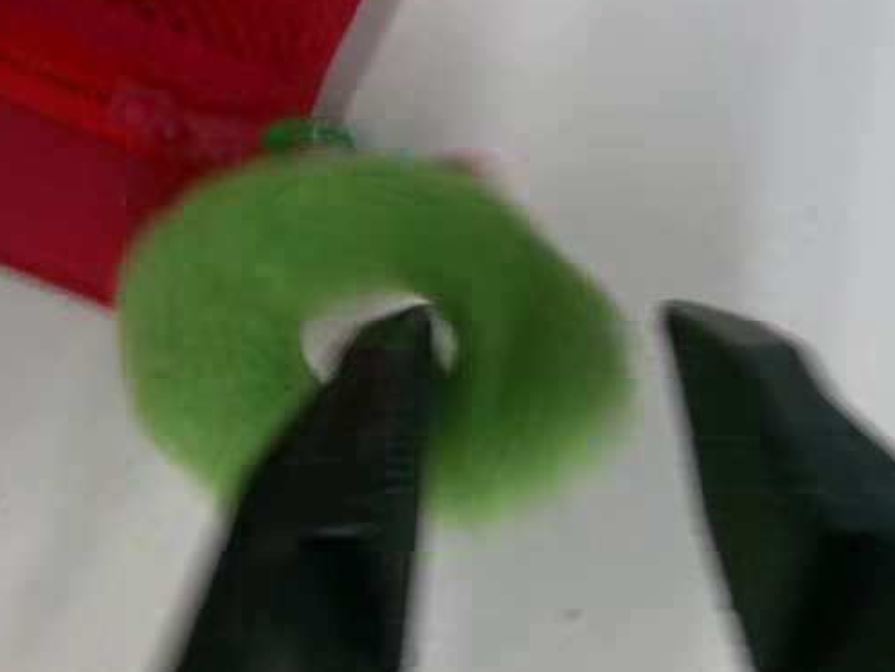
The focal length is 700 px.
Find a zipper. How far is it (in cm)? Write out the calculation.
Location: (53, 76)
Endpoints: (54, 118), (84, 47)
Size in the image = sqrt((84 - 54)**2 + (118 - 47)**2) = 77 px
Actual size ~ 1.5 cm
Distance = focal length * actual size / size in the image = 700 * 1.5 / 77 = 13.6 cm
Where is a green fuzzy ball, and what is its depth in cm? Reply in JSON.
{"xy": [278, 242], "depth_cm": 10.4}
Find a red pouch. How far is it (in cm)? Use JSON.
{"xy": [108, 26], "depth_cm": 13.5}
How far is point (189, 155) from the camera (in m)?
0.13
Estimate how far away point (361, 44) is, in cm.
16.0
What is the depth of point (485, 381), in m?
0.10
